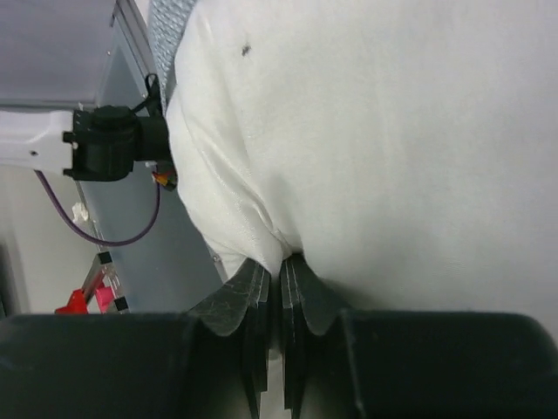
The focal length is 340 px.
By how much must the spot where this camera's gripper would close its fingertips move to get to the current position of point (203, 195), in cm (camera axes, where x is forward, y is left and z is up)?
(-2.2, 2.4, 2.3)

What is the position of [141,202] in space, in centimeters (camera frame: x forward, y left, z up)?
(64.3, 25.4, 1.0)

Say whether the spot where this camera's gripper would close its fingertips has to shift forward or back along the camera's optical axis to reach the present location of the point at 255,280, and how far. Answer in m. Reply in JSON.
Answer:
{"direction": "back", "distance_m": 0.047}

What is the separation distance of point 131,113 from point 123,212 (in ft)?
1.160

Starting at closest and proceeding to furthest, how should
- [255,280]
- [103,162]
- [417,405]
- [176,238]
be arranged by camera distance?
[417,405], [255,280], [103,162], [176,238]

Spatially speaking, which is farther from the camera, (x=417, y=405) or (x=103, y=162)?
(x=103, y=162)

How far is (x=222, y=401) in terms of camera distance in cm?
5.0

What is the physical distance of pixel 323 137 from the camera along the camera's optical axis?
13.1 centimetres

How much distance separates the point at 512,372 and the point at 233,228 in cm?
9.7

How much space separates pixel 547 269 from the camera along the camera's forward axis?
0.395 feet

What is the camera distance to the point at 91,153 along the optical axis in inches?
15.77

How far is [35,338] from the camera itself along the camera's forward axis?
3.2 cm

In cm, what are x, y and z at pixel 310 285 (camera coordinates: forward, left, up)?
(9.8, -1.0, -2.2)

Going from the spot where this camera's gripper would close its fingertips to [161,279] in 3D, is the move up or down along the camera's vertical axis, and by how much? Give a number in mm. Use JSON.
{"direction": "down", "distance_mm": 113}

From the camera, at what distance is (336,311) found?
7.9 centimetres

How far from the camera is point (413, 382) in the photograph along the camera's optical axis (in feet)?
0.095

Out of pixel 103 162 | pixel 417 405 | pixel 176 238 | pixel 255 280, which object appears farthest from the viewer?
pixel 176 238

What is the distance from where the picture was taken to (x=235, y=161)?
0.123m

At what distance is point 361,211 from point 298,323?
6.9cm

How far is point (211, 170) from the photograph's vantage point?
0.122 metres

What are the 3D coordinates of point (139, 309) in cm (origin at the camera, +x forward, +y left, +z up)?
(74.5, 30.1, -22.0)

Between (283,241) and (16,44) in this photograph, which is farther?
(16,44)

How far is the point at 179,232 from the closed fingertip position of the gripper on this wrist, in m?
0.431

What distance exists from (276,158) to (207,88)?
0.124ft

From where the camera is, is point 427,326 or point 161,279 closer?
point 427,326
